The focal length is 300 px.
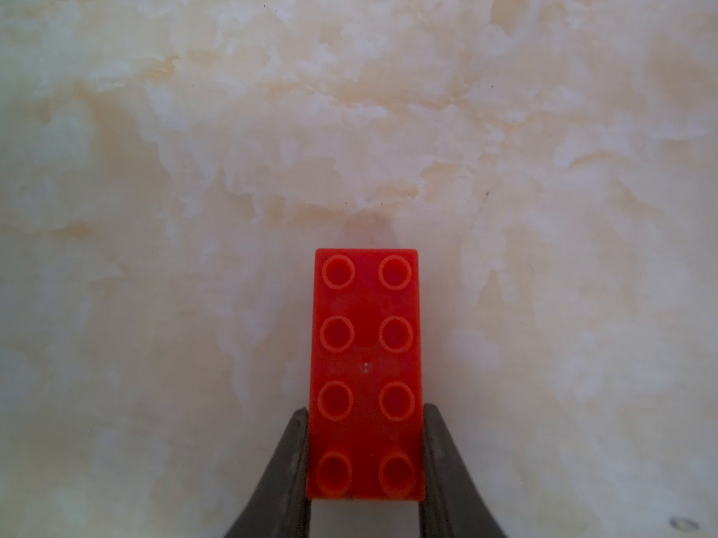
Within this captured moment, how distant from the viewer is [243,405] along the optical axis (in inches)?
4.08

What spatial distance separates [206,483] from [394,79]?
0.505ft

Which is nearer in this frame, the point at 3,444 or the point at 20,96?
the point at 3,444

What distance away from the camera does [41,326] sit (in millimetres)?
110

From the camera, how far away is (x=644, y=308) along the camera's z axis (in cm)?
10.4

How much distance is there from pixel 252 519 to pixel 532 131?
5.48 inches

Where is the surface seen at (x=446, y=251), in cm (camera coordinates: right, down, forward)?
(3.2, -0.6, 10.9)

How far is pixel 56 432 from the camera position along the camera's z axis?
0.104 m

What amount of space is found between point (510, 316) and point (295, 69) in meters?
0.124

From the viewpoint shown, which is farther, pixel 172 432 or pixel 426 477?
pixel 172 432

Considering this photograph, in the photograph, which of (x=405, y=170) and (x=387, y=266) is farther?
(x=405, y=170)

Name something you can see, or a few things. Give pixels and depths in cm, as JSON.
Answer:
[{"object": "red eight-stud brick", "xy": [365, 326], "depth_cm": 8.4}]

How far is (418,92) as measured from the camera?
120 millimetres

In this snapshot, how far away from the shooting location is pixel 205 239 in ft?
0.372

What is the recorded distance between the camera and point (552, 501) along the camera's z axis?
0.096 metres

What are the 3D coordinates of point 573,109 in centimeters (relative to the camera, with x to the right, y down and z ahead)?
(8.4, -5.9, 11.6)

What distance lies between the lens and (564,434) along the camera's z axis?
9.9 centimetres

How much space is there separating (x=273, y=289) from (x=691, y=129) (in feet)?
0.550
